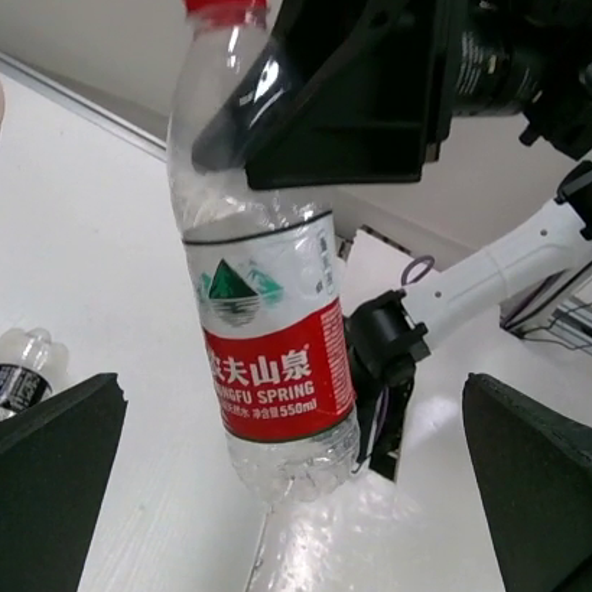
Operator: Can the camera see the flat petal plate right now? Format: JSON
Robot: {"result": false}
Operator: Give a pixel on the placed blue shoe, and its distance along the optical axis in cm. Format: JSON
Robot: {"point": null, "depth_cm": null}
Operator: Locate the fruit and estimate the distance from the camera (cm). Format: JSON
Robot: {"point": null, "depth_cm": null}
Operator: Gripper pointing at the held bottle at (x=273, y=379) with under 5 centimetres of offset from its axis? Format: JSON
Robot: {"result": false}
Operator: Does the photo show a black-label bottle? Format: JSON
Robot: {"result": true}
